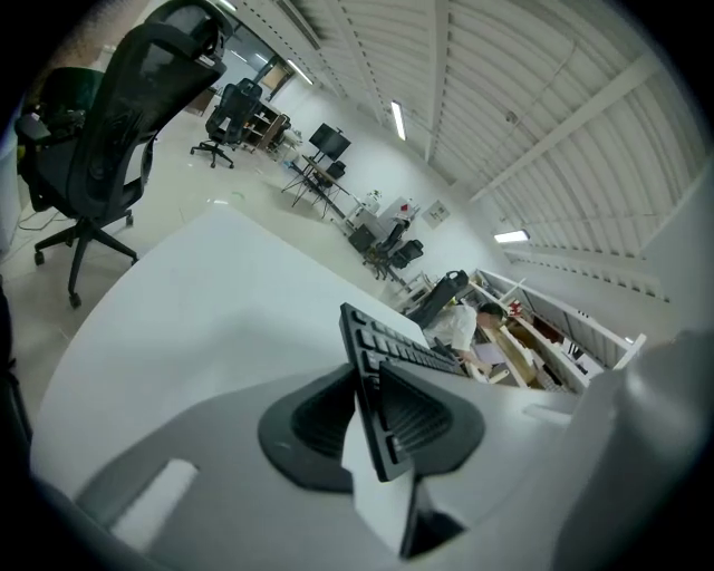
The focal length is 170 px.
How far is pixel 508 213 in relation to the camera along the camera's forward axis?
257.0cm

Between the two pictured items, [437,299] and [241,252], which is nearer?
[241,252]

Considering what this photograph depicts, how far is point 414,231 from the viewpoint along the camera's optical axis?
3.868m

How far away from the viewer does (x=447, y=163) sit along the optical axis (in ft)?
10.350

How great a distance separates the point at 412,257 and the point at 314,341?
3736 millimetres

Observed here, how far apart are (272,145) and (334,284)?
558.0 cm

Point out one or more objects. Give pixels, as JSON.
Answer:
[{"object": "keyboard", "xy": [391, 346]}]

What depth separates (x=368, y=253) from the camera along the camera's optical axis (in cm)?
349.4

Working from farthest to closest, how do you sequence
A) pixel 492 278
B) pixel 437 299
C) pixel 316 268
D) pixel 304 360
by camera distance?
1. pixel 492 278
2. pixel 437 299
3. pixel 316 268
4. pixel 304 360

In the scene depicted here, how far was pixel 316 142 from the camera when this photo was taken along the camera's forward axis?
149.41 inches

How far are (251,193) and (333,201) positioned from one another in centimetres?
284.4

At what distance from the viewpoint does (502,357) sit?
1.193m

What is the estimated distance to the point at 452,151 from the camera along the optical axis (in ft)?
8.569

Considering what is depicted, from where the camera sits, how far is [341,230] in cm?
360.8

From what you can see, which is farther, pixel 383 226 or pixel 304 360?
pixel 383 226

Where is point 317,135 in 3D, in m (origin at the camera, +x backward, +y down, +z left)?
(-3.734, -4.103, 1.177)

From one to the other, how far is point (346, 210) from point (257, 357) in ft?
15.152

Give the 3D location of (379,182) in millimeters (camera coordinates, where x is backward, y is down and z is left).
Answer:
(-3912, -2568, -508)
